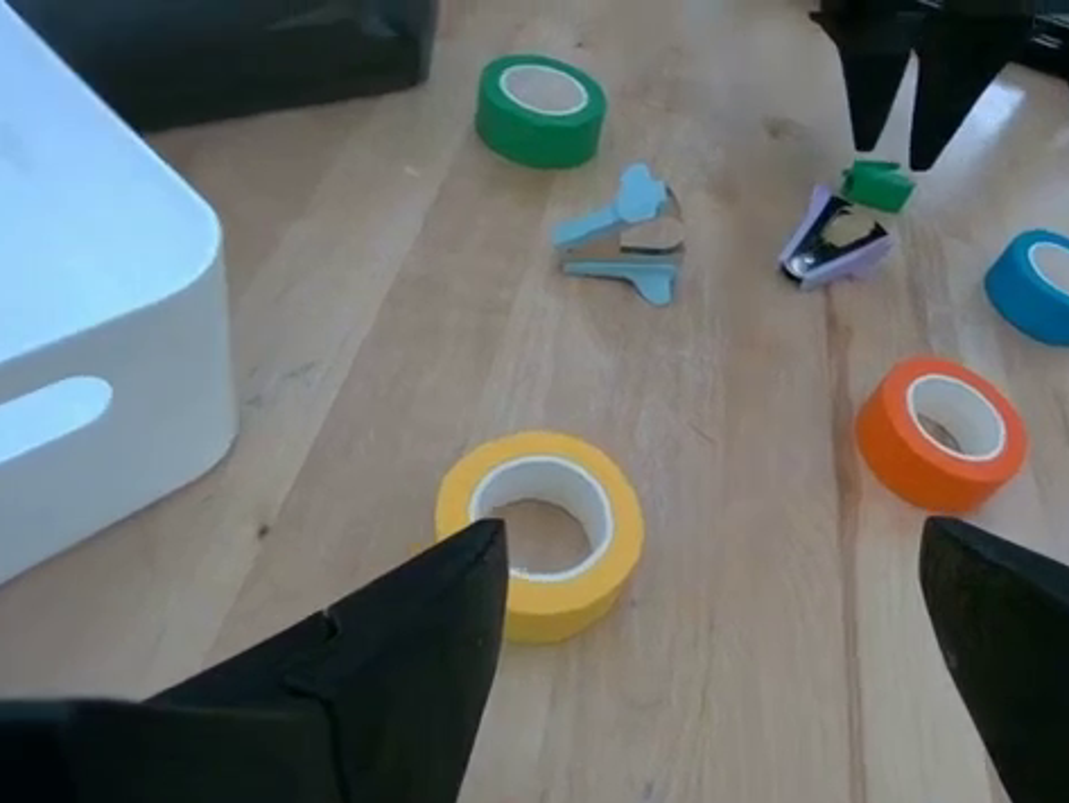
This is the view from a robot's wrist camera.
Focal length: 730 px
At what distance from the camera does the yellow tape near (x=550, y=467) appear, in centimeters? A rough figure will do. Answer in JSON.
Answer: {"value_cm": 23}
would the green tape near (x=539, y=100) be more than 5 cm across
Answer in JSON.
Answer: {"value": true}
Measure how far the green tape near (x=539, y=100) and the yellow tape near (x=550, y=467) are from each other. Give it in centimeters. A rough figure will do. Answer in JSON.
Answer: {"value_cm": 21}
What depth does the camera see the green tape near (x=539, y=100) at, in centimeters? A rough figure will do. Answer in JSON.
Answer: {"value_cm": 35}
